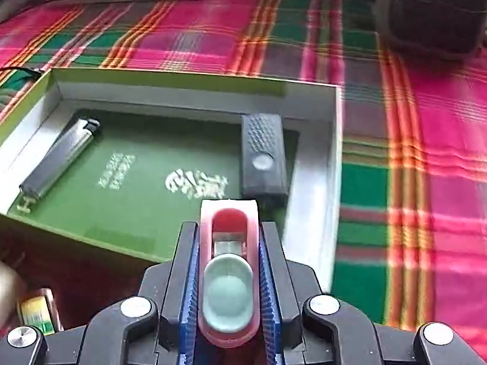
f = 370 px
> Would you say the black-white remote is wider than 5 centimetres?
No.
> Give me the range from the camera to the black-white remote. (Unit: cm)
23.8
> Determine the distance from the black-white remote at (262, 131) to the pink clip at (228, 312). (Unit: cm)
15.2
